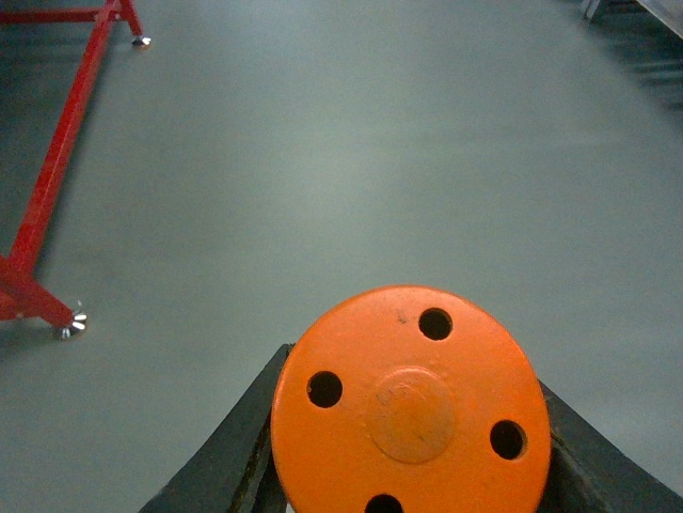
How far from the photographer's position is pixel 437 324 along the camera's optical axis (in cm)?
7.7

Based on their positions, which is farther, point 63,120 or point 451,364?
point 63,120

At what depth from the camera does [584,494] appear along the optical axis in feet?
0.223

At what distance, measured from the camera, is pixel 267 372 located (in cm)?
7.5

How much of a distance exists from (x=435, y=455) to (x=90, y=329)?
1.236 meters

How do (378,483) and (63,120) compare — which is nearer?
(378,483)

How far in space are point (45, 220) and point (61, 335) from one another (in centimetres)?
31.5

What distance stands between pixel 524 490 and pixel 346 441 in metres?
0.033

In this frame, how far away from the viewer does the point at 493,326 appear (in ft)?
0.245

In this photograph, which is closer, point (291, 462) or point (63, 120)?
point (291, 462)

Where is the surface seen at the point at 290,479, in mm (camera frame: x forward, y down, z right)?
(66, 33, -9)

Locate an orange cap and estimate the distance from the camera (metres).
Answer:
(412, 401), 0.069 metres

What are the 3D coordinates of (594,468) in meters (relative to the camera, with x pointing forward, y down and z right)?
(0.066, 0.031, 0.038)

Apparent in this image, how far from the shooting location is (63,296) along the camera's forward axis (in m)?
1.145

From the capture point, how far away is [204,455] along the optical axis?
62 mm

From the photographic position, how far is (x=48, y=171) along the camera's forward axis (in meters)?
1.206

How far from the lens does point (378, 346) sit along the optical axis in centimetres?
7.2
